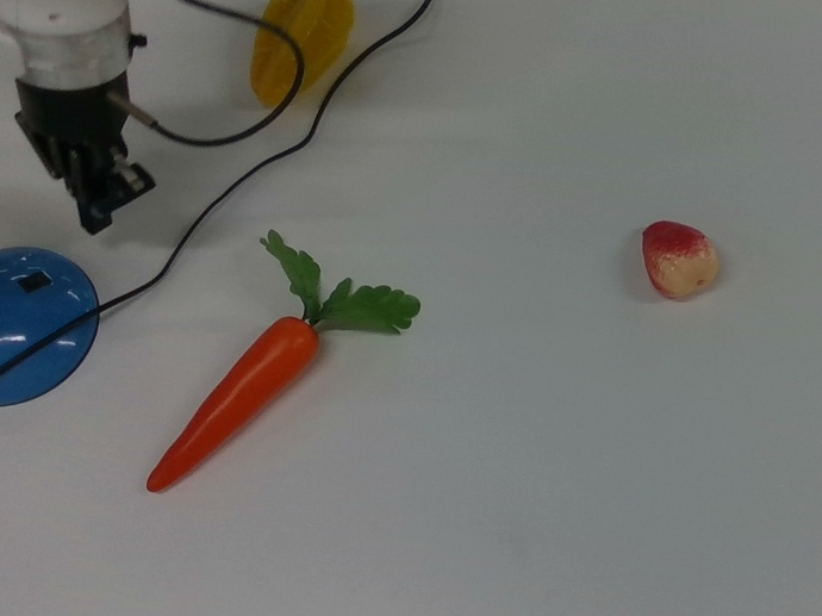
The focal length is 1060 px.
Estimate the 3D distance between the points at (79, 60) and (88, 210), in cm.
18.4
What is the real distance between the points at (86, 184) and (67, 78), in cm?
12.8
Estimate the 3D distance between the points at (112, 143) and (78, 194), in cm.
9.5
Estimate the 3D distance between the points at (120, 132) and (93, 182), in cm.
6.4
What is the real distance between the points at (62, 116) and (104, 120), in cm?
2.8
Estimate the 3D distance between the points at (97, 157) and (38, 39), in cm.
12.3
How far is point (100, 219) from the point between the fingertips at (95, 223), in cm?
2.4
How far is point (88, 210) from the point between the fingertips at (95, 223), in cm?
3.3
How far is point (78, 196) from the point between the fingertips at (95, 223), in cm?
3.7
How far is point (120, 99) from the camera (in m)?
0.765
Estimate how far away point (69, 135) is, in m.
0.758
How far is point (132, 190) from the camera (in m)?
0.799
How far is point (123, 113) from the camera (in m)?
0.778
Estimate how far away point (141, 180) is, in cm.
80.6
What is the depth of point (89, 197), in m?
0.833
